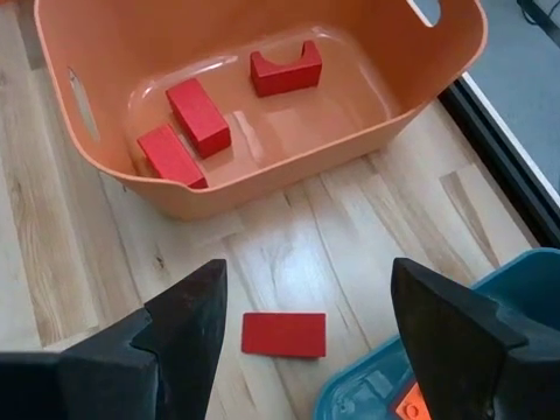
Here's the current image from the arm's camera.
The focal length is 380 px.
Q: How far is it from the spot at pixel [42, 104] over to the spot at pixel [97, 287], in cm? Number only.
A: 19.0
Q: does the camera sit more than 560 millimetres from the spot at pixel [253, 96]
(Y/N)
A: N
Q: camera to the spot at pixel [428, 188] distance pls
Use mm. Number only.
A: 339
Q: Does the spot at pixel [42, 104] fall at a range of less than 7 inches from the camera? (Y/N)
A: N
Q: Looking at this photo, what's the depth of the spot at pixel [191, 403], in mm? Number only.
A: 75
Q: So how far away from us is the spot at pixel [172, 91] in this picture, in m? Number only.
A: 0.323
